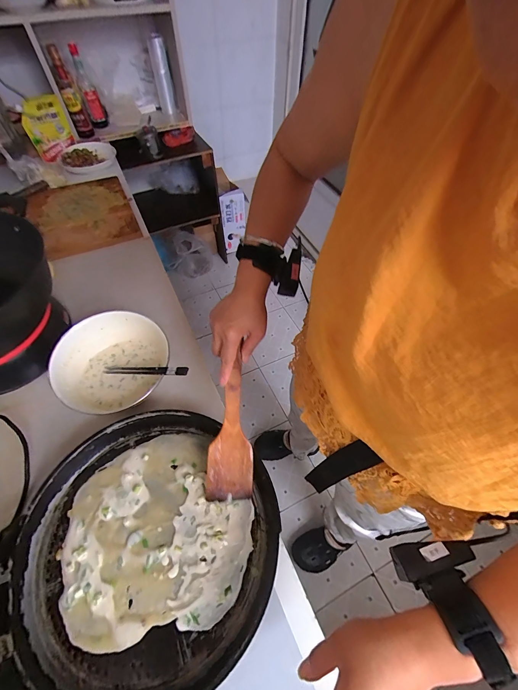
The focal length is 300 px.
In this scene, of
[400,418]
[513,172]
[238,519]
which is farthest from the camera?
[238,519]

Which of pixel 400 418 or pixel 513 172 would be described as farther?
pixel 400 418

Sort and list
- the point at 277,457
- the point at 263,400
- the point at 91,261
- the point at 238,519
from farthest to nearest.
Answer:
the point at 263,400 > the point at 277,457 > the point at 91,261 > the point at 238,519

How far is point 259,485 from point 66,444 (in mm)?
344

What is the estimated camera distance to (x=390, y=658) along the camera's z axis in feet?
0.797

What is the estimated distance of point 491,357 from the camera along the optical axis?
185 mm

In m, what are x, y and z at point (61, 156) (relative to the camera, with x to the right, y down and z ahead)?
(-0.694, -0.663, 1.052)

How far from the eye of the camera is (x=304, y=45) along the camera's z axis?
1.239m

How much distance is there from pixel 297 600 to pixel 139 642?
0.208 metres

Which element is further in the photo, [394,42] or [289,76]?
[289,76]

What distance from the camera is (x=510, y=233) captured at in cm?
15.9

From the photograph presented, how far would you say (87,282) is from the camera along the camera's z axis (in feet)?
2.471

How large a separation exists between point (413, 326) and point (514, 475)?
0.115 metres

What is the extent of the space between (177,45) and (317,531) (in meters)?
1.752

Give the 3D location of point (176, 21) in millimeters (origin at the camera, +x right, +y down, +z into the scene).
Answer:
(-264, -1041, 961)

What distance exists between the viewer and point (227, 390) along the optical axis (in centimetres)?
45.4

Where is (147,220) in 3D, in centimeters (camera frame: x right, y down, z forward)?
(-51.7, -58.1, 139.0)

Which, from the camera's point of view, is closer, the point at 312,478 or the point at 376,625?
the point at 376,625

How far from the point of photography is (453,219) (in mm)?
187

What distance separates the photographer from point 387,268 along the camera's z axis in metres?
0.210

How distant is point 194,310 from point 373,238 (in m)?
1.488

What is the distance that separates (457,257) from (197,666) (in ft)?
1.629

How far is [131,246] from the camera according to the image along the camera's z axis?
0.841 m
